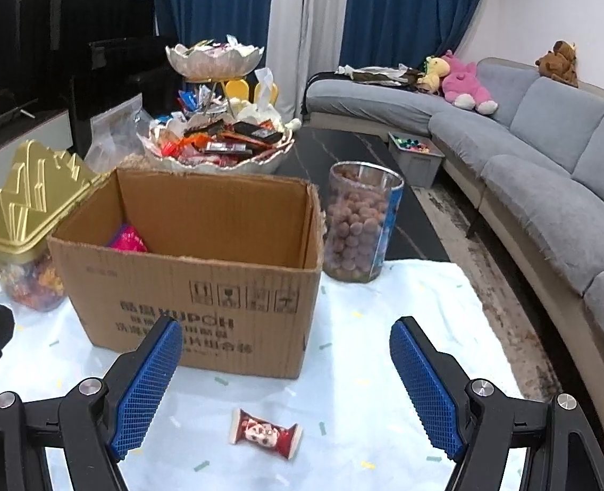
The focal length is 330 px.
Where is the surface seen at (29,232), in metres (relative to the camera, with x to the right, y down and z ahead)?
(-0.312, -0.010, 0.280)

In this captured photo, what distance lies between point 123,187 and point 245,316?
225 mm

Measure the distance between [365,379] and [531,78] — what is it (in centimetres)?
228.1

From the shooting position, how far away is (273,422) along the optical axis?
27.3 centimetres

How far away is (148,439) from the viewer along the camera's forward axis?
0.236m

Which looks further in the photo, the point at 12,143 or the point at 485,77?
the point at 485,77

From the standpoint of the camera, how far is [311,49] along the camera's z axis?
226.1 cm

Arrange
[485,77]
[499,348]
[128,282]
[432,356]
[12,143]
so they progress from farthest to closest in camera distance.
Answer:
[485,77] > [12,143] > [499,348] > [128,282] > [432,356]

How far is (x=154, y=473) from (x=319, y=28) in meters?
2.745

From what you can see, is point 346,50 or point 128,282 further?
point 346,50

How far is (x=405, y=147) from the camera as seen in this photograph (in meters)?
1.688

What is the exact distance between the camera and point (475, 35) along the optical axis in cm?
212.7

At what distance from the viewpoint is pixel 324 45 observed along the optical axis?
2.255 m

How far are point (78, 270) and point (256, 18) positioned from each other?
254.0cm

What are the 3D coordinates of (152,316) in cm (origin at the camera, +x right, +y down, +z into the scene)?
(-12.8, 6.2, 25.7)

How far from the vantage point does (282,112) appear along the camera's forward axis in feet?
8.103

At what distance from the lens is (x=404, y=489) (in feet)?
0.725

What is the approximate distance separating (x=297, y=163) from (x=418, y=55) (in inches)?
87.41

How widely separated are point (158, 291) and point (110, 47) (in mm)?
1813

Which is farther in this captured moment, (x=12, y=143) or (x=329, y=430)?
(x=12, y=143)

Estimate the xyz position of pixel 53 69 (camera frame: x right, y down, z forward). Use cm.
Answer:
(-132.0, -92.2, 117.9)

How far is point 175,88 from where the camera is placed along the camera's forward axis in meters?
2.259

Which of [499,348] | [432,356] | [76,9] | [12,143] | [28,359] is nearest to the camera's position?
[432,356]
